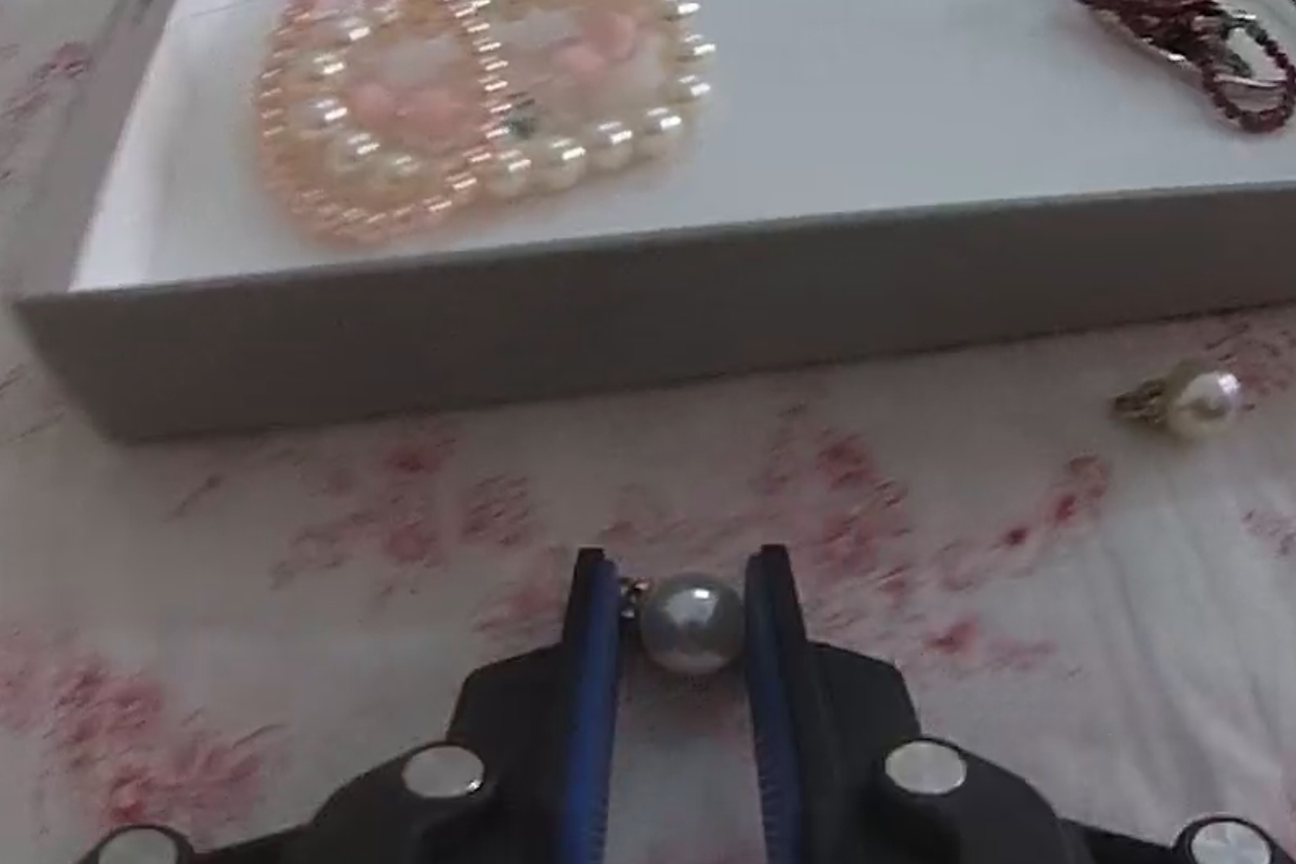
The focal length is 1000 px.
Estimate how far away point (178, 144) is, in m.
0.184
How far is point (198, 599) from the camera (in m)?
0.129
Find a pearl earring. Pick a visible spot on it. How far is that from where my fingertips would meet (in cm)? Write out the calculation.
Where the fingertips would meet: at (680, 598), depth ≈ 13.1 cm
Pearl earring: at (693, 623), depth ≈ 12.1 cm
Forward = object depth - fingertip depth = 12.1 - 13.1 = -1.0 cm
Right of the fingertips ≈ 0.2 cm
Down from the fingertips ≈ 0.1 cm
Total distance = √(forward² + right² + down²) = √((-1.0)² + 0.2² + 0.1²) = 1.0 cm
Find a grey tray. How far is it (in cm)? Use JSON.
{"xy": [850, 317], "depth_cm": 14.5}
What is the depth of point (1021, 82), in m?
0.204
